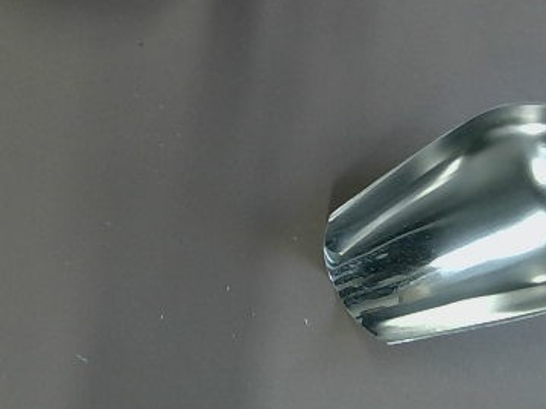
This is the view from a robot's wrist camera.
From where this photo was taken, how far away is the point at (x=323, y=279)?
365 mm
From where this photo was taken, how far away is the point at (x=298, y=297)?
366 mm
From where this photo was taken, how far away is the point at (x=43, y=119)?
378 mm
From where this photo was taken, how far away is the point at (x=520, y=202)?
335 mm
